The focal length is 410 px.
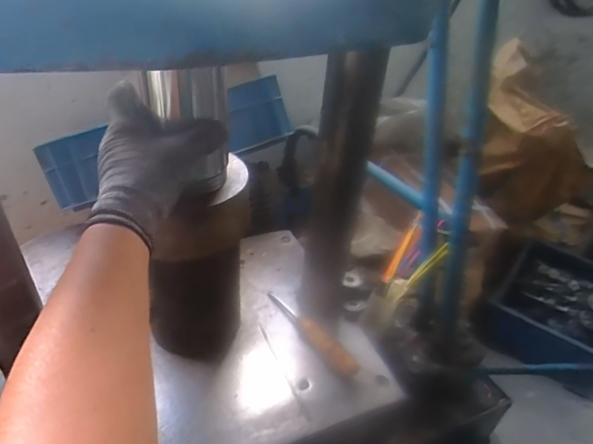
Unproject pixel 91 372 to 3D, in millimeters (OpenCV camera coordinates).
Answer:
(-106, 78, 209)

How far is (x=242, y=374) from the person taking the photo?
1.800ft

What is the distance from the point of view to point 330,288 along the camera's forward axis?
0.603 m

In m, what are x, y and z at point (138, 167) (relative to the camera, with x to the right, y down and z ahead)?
(-0.135, -0.046, 0.346)

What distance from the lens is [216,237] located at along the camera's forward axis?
1.498 ft

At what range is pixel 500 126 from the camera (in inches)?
41.18

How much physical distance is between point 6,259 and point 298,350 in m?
0.374

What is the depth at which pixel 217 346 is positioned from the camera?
0.557 meters

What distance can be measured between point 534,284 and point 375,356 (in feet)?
2.716

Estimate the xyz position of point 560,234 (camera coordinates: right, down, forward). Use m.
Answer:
(0.849, 0.042, 1.377)

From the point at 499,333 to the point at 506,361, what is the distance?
89 millimetres

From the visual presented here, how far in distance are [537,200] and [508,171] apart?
113 mm

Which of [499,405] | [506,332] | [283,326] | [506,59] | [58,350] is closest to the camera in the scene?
[58,350]

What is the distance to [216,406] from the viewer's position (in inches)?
20.03

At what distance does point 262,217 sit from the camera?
3.026 feet

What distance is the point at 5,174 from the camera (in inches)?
35.01

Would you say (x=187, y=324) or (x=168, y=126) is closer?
(x=168, y=126)

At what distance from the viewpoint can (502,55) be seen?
98.9cm

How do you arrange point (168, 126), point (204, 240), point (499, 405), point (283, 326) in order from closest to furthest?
point (168, 126), point (204, 240), point (283, 326), point (499, 405)

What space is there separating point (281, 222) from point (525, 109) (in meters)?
0.613

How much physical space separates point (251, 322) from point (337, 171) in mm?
273

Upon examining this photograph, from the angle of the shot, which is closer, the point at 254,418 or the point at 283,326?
the point at 254,418

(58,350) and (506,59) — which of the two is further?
(506,59)
